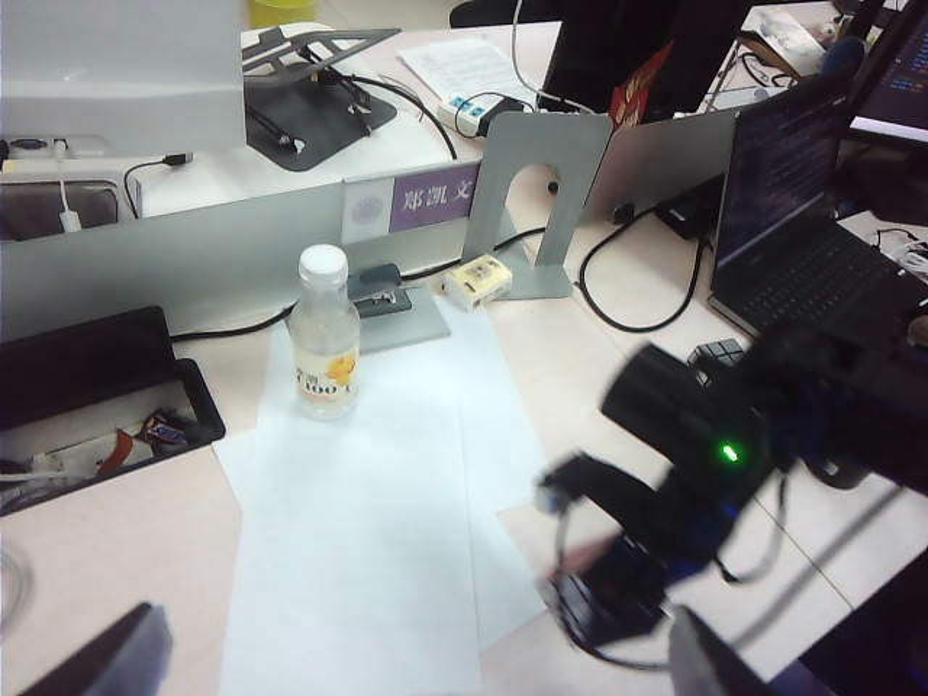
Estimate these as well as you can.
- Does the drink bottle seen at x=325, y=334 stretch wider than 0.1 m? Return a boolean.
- false
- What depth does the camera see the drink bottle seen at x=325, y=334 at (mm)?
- Roughly 609 mm from the viewpoint.
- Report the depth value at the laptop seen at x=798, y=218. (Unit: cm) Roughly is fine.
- Roughly 106 cm from the viewpoint.
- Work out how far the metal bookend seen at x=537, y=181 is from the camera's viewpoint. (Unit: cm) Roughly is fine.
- 107 cm or so.
